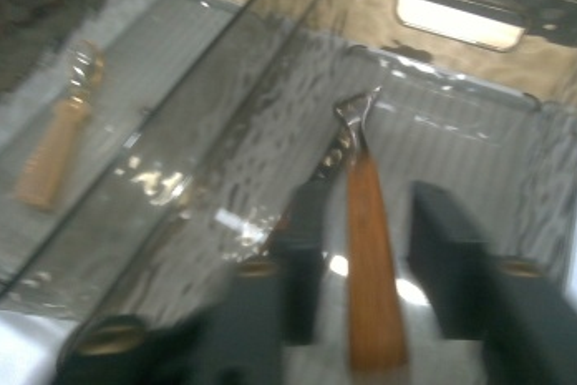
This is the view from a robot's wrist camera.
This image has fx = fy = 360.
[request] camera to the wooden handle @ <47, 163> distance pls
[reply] around 23.0 centimetres
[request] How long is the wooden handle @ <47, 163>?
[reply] around 7.8 centimetres
